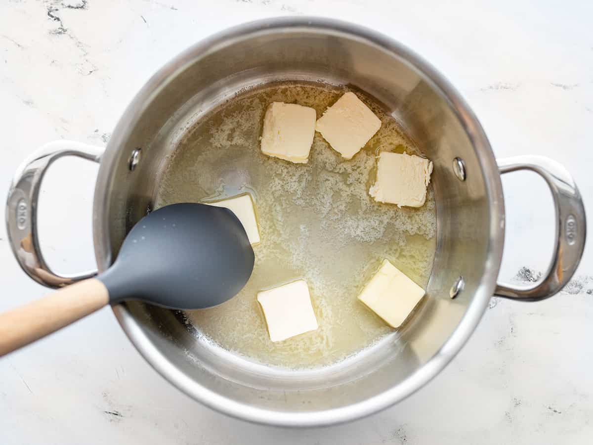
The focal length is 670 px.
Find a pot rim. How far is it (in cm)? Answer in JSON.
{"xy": [460, 328], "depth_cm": 39.4}
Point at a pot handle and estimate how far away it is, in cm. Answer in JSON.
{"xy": [28, 209], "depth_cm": 37.7}
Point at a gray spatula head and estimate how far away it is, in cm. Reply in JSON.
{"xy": [183, 258], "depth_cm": 40.8}
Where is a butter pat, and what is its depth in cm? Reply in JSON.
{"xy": [391, 294], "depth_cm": 46.7}
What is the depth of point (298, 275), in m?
0.48
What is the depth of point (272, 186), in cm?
48.4
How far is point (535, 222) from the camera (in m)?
0.47
